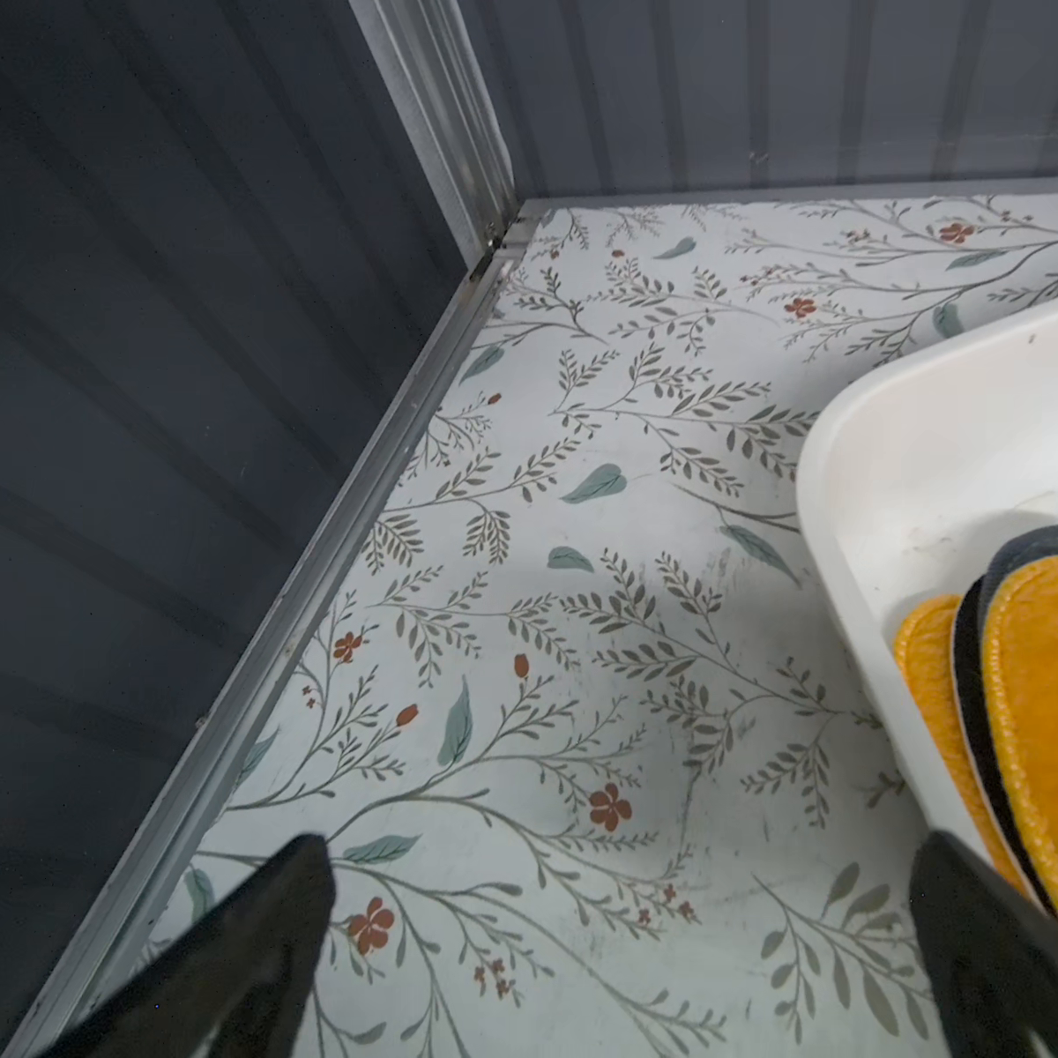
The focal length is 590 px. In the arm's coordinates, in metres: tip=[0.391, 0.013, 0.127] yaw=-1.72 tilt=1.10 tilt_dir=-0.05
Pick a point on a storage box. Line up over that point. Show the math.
Storage box: pixel (1054, 392)
Where the gripper would land: (691, 921)
Gap right in the picture ≈ 0.141 m
Gap up in the picture ≈ 0.139 m
Picture right, in the arm's axes = (cos(yaw), sin(yaw)) = (cos(-1.72), sin(-1.72)) = (-0.149, -0.989)
Picture up, in the arm's axes = (-sin(yaw), cos(yaw)) = (0.989, -0.149)
Move = gap right × picture right + gap up × picture up = 0.141 × (-0.149, -0.989) + 0.139 × (0.989, -0.149) = (0.116, -0.160) m
New position = tip + move = (0.391, 0.013) + (0.116, -0.160) = (0.507, -0.147) m
Distance to move = √(0.116² + (-0.160)²) = 0.198 m
Lined up to begin with (within 0.02 m)? 0.198 ≥ 0.02, so no
